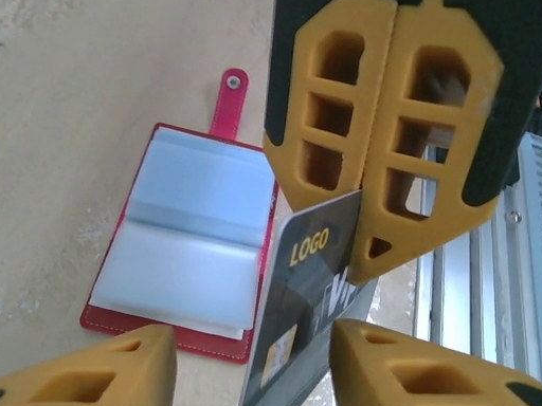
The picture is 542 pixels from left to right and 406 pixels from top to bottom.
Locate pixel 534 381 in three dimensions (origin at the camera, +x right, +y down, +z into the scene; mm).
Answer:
(41, 28, 68)

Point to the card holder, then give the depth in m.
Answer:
[188,243], 0.274 m

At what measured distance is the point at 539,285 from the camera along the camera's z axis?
1.060ft

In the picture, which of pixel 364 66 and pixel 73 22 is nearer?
pixel 364 66

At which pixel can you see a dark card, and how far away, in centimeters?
[305,301], 7.9 centimeters

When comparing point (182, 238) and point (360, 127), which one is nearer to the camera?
point (360, 127)

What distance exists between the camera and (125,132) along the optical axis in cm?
31.1

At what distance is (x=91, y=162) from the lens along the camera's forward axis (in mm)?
294

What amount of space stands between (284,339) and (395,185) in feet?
0.14

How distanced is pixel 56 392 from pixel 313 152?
0.236 feet

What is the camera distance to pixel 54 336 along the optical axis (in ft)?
0.78

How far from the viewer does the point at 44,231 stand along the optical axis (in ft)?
0.87

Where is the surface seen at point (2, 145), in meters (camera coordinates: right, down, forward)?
(-0.195, -0.042, 0.285)

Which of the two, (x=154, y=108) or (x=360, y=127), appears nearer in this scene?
(x=360, y=127)

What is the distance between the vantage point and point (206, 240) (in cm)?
27.8

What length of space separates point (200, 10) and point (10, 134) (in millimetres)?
212

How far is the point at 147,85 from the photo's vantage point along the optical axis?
0.34 metres

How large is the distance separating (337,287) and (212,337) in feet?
0.58

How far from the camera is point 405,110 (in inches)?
3.24
